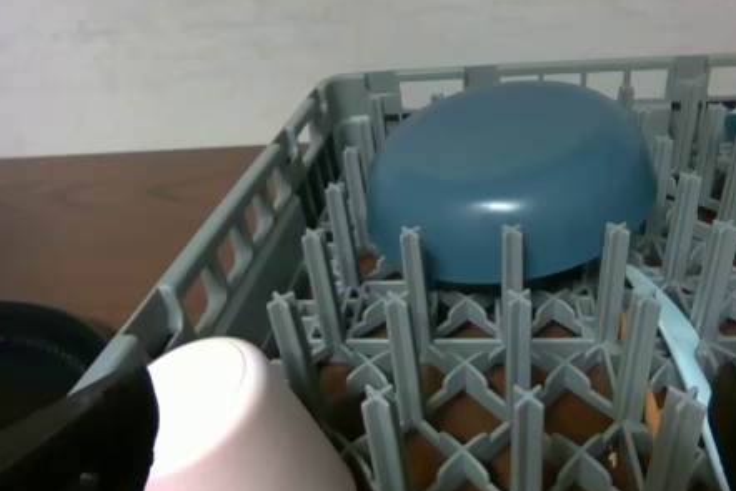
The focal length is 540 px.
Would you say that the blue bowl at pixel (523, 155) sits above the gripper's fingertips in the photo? yes
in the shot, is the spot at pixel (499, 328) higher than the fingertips yes
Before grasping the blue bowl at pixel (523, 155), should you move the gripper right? yes
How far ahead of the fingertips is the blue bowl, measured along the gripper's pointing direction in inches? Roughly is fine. ~9 inches
